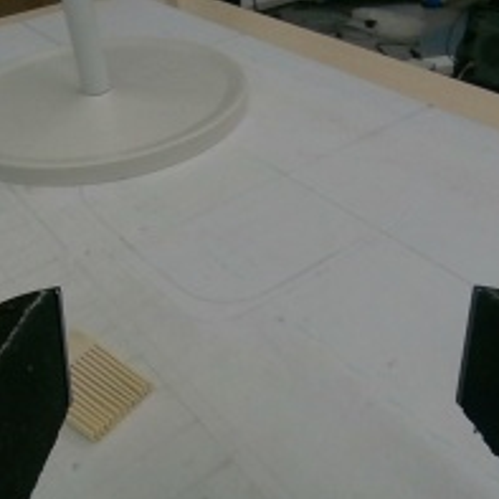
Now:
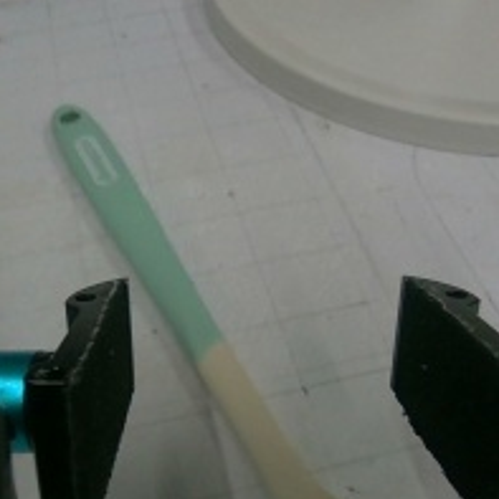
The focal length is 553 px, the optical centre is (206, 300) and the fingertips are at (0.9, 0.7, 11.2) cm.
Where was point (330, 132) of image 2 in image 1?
[31, 192]
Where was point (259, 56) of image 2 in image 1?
out of view
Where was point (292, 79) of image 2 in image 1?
[3, 170]
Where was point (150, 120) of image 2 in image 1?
out of view
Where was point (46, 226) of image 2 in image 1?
out of view
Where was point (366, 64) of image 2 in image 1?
[43, 152]
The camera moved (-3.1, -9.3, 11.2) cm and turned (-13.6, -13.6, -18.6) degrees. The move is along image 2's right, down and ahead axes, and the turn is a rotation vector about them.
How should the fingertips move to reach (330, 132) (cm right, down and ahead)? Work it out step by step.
Same point in image 1: (31, 192)
Lens distortion: small
With the camera's turn undone = (31, 192) rotated by (13.6, 13.6, 18.6) degrees = (224, 22)
Parallax in y = 22 - 132 = -110 px
Pixels from centre = 22 - 300 = -278 px
Depth = (focal length * move down - pixels from centre * move ahead) / parallax = (553 * (-9.3) - (-278) * 11.2) / (-110) = (-5142.9 - (-3113.6)) / (-110) = -2029.3 / (-110) = 18.4 cm
Right of the camera = (x - centre x) * depth / focal length = (330 - 206) * 18.4 / 553 = 4.1 cm
Down from the camera = (y - centre y) * depth / focal length = (132 - 300) * 18.4 / 553 = -5.6 cm
From the fingertips = (right, down, depth) - fingertips = (4.1, -5.6, 18.4) - (0.9, 0.7, 11.2) = (3.2, -6.3, 7.2) cm
Is that point where the fingertips would close? no
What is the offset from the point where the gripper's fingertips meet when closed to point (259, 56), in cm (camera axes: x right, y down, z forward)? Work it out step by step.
Same point in image 1: out of view, so can't triangulate
Estimated depth ~ 19.2 cm
Right of the camera = (x - centre x) * depth / focal length = (259 - 206) * 19.2 / 553 = 1.8 cm
Down from the camera = (y - centre y) * depth / focal length = (56 - 300) * 19.2 / 553 = -8.5 cm
From the fingertips = (right, down, depth) - fingertips = (1.8, -8.5, 19.2) - (0.9, 0.7, 11.2) = (0.9, -9.2, 8.0) cm
Is that point where the fingertips would close? no
